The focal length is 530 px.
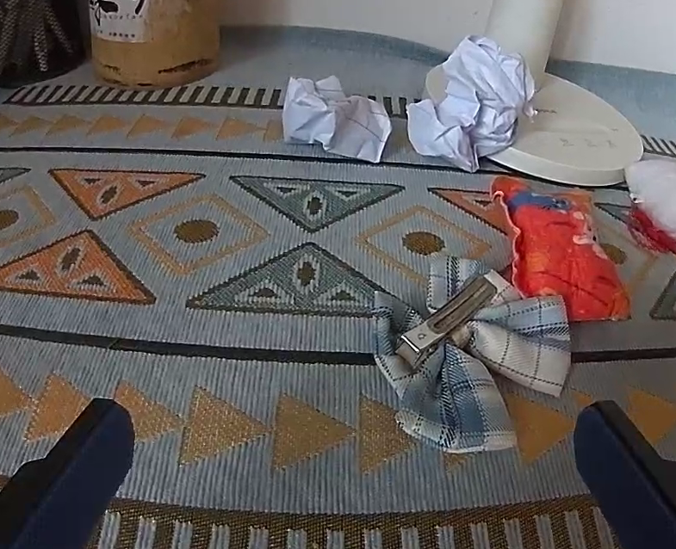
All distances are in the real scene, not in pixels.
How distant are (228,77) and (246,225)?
0.543 ft

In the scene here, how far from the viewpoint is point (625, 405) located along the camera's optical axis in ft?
0.58

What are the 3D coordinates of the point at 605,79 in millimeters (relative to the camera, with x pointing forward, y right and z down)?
(403, 237, -171)

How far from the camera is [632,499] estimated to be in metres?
0.08

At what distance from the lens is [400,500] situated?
14.6 cm

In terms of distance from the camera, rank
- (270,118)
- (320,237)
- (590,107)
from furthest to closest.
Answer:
1. (590,107)
2. (270,118)
3. (320,237)

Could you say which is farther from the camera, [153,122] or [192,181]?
[153,122]

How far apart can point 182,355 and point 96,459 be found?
91 millimetres

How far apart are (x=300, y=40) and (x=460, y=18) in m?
0.13

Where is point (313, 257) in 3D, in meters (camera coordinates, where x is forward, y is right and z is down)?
(0.220, -0.010, -0.007)

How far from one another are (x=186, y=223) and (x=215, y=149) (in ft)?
0.21

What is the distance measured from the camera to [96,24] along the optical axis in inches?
11.64

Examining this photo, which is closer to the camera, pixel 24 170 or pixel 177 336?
pixel 177 336

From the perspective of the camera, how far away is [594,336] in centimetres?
20.1

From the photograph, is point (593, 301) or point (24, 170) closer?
point (593, 301)

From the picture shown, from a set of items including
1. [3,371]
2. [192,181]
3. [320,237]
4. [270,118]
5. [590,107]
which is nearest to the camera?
[3,371]

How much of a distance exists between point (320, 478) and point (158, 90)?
0.910ft

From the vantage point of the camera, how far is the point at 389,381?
0.547 ft

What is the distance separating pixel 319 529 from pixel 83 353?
0.10 m

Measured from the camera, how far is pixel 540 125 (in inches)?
11.99

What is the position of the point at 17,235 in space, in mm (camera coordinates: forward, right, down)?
(210, -147, -16)

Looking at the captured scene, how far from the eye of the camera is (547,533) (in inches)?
5.46

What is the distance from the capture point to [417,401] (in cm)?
15.6
